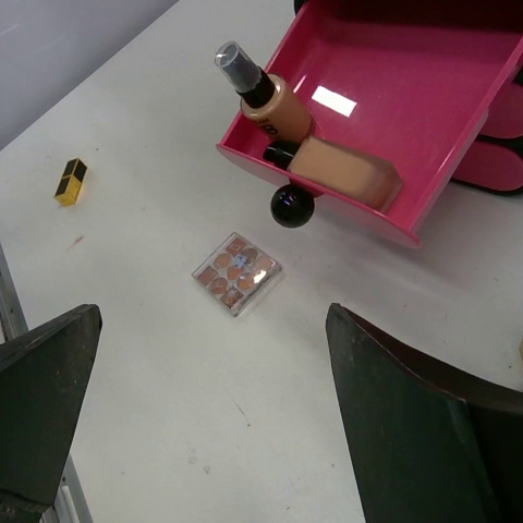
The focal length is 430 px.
Along the tool's pointing axis, how far past the tip is the drawer located at (405, 87)? Use a full sentence. Answer: The approach-axis offset between the TCP and the drawer located at (405, 87) is 20.4 centimetres.
How far do I shift left or right to line up with the drawer located at (405, 87)? Use a full sentence. Answer: I need to move sideways to line up with the drawer located at (405, 87), and the move is 12.7 centimetres to the right.
